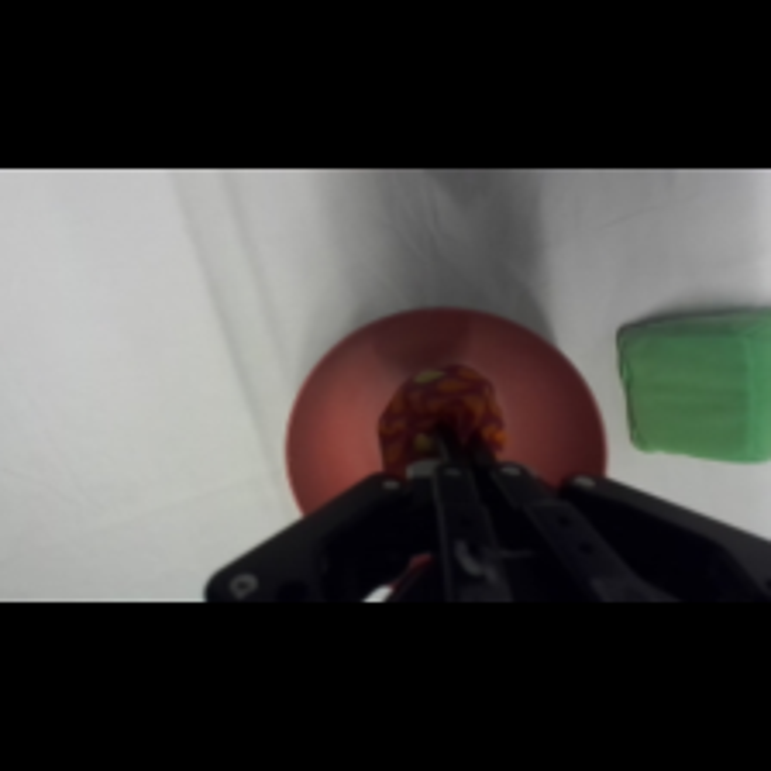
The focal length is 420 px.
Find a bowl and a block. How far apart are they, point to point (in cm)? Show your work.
Bowl: at (345, 431), depth ~ 28.3 cm
Block: at (696, 383), depth ~ 22.5 cm
Offset in the image plane ~ 19.8 cm
Depth offset = 28.3 - 22.5 = 5.8 cm
Straight-line distance = sqrt(offset in the image plane**2 + depth offset**2) = sqrt(19.8**2 + 5.8**2) = 20.6 cm
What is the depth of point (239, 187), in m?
0.258
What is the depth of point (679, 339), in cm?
22.5
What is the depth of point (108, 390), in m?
0.309
